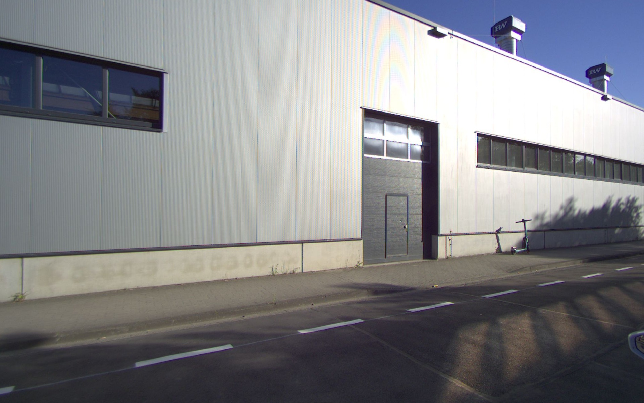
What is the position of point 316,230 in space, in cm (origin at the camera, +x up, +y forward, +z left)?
(-64, 846, 20)

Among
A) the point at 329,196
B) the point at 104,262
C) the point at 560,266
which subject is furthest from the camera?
the point at 560,266

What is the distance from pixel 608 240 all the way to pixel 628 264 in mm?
8520

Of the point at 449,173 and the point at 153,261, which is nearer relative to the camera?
the point at 153,261

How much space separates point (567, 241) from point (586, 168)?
5.71m

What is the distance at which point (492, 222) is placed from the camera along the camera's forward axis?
1221 cm

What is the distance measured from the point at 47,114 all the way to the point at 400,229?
349 inches

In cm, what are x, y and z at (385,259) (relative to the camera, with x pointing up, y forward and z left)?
(-160, 988, -184)

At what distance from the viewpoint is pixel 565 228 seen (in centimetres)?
1503

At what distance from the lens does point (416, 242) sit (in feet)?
34.8

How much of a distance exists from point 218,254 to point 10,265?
3.38m

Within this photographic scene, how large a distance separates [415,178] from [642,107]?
19034 millimetres

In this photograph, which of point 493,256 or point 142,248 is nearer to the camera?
point 142,248

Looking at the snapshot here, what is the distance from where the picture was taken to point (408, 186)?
10505mm

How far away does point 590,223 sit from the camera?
16318 mm

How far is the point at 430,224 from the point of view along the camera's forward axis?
35.5 feet

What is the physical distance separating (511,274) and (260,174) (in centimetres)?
674

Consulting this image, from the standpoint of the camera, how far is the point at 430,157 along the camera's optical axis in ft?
35.4

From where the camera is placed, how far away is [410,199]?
10.5 meters

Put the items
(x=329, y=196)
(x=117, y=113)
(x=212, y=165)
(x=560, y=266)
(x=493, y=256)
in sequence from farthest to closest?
(x=117, y=113) → (x=493, y=256) → (x=560, y=266) → (x=329, y=196) → (x=212, y=165)

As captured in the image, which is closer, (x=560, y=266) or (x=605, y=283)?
(x=605, y=283)

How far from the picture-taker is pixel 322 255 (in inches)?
338

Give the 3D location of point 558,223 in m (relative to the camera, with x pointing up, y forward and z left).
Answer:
(-0.85, 14.73, -10.45)
